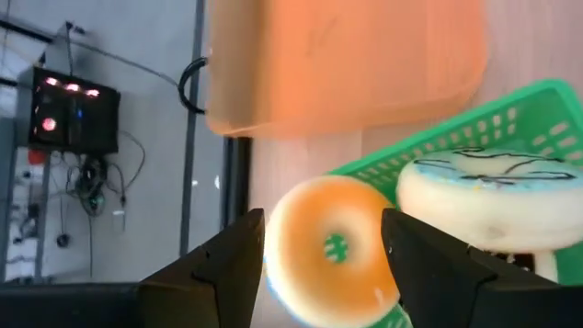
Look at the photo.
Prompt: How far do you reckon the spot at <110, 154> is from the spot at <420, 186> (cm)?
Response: 232.1 cm.

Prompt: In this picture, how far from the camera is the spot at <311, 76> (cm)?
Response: 25.8 cm.

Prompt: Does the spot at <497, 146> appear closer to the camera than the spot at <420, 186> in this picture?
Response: No.

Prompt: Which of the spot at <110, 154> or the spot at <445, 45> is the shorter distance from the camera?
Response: The spot at <445, 45>.

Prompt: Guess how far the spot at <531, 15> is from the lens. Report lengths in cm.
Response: 17.7 cm.

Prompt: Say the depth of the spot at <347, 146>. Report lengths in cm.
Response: 23.6 cm.

